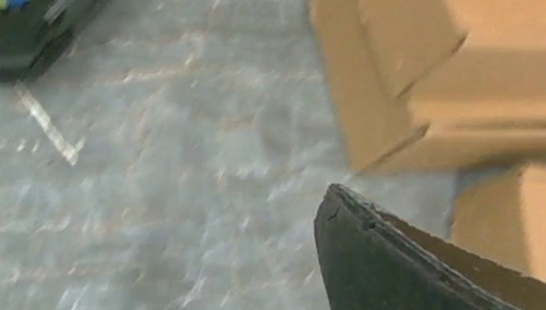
the depth at the spot at (148,188)? (Unit: mm) Answer: The camera is 320mm from the spot at (148,188).
At what distance from the camera does the spot at (491,214) appear? (Unit: mm) Answer: 349mm or so.
How far apart are the spot at (491,214) and the spot at (148,188) in real space, point to point? (Unit: mm) Answer: approx 169mm
If I'm looking through this camera, how far away is the spot at (282,98)? (Unit: mm) Answer: Roughly 367mm from the viewpoint.
I need the actual distance from the spot at (208,94) to the spot at (282,98), not the on-screen one. (Unit: mm) Answer: The distance is about 42mm.
I want to know how far the spot at (208,94) is from the camera. (Unit: mm) Answer: Maybe 352mm.
